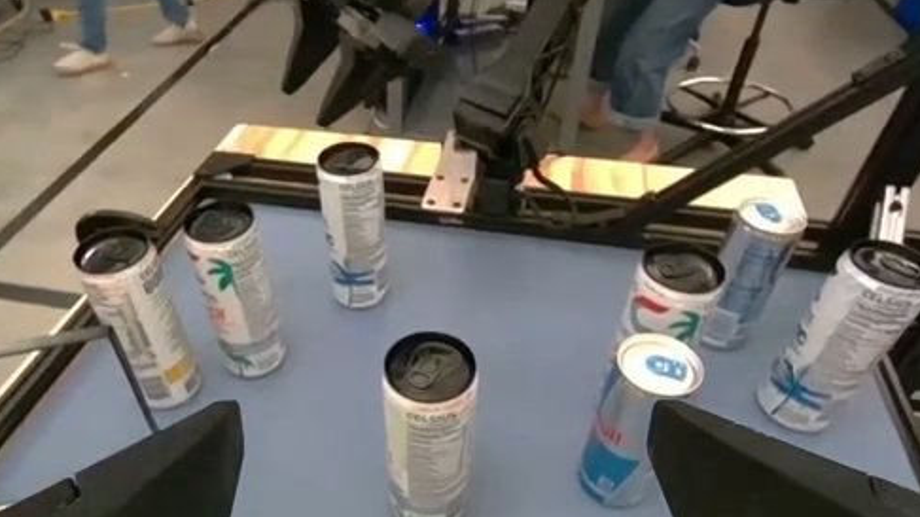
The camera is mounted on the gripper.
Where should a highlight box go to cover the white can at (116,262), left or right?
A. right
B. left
B. left
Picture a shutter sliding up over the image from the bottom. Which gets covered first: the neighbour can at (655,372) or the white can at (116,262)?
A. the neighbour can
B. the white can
A. the neighbour can
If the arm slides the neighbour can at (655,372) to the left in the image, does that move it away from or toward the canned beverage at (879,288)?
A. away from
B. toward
A. away from
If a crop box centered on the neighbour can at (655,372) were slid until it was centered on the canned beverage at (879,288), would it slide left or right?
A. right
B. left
A. right
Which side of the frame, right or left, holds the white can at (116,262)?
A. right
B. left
B. left
